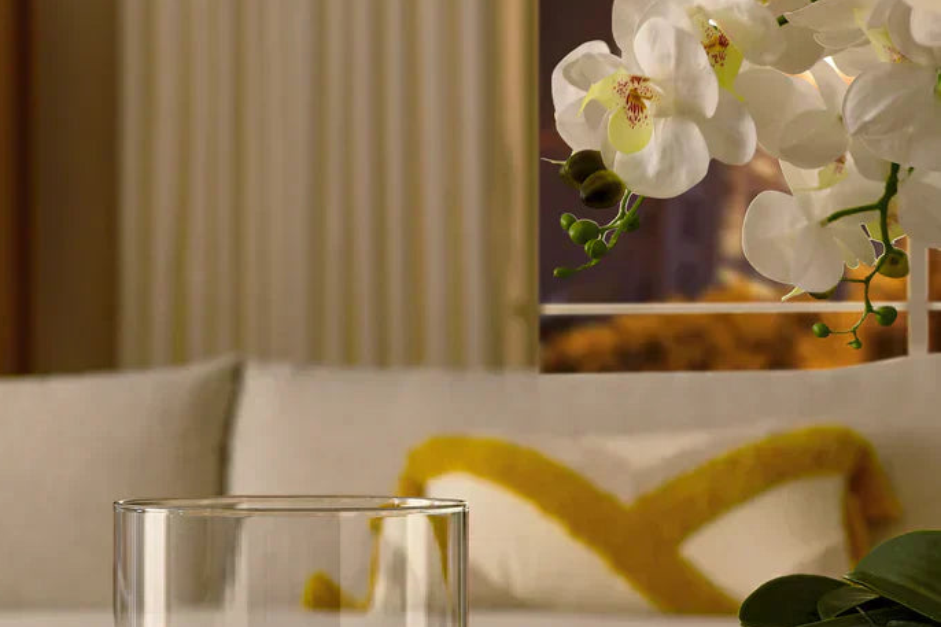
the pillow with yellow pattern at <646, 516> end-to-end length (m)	0.50
